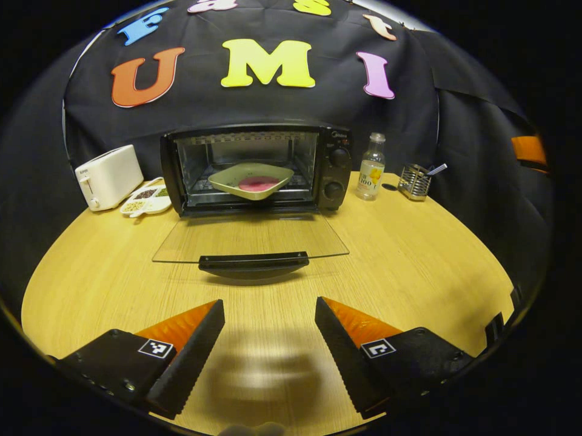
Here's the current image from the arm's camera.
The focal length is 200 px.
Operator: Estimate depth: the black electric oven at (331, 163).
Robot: Along the camera's viewing axis, the black electric oven at (331, 163) is 0.310 m out.
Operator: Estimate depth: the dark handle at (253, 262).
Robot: Along the camera's viewing axis, the dark handle at (253, 262) is 0.212 m out.
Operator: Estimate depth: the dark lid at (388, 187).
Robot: Along the camera's viewing axis, the dark lid at (388, 187) is 0.523 m out.
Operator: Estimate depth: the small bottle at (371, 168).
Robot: Along the camera's viewing axis, the small bottle at (371, 168) is 0.399 m out.
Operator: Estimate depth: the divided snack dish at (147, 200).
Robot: Along the camera's viewing axis, the divided snack dish at (147, 200) is 0.366 m out.
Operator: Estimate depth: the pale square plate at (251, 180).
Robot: Along the camera's viewing axis, the pale square plate at (251, 180) is 0.375 m out.
